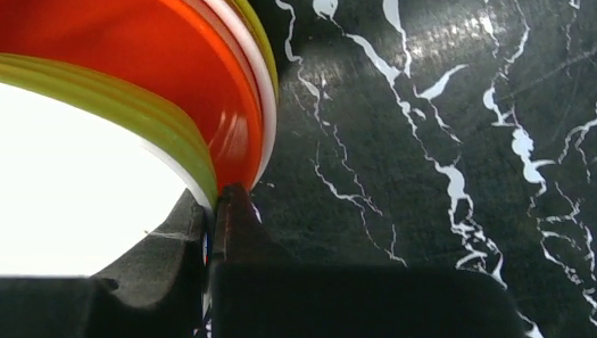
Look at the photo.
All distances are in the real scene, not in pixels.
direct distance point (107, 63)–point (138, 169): 5.4 cm
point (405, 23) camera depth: 21.2 cm
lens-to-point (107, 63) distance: 18.4 cm
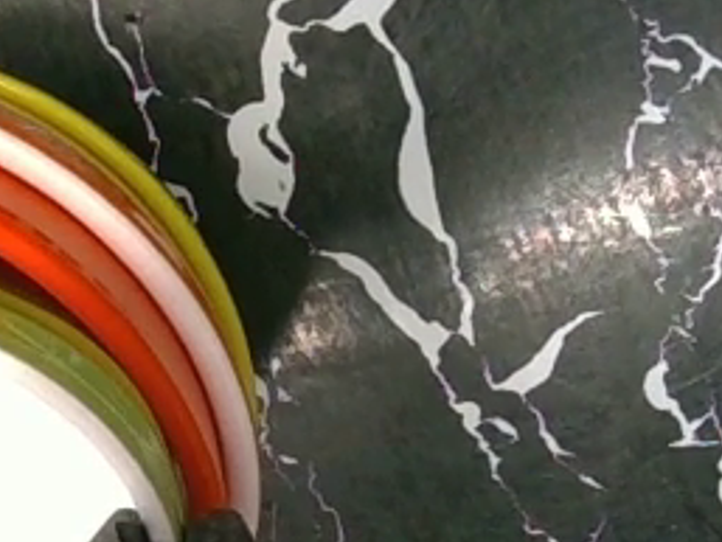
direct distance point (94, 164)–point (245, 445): 4.3 cm
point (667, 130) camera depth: 22.2 cm
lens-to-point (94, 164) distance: 15.8 cm
